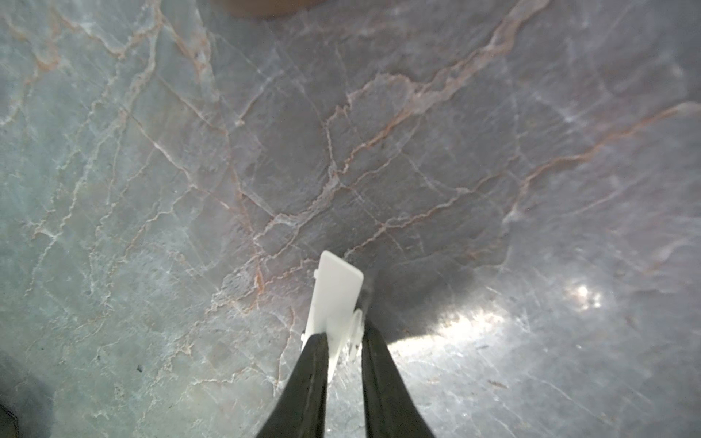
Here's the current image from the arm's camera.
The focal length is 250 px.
> For alignment with the small flat white cover at <335, 291>, how should the TCP move sideways and vertically in the tool frame?
Left 0.4 cm and up 2.0 cm.
> How far past the fingertips, in the pointing direction, is the small flat white cover at <335, 291>?
Approx. 0.9 cm.
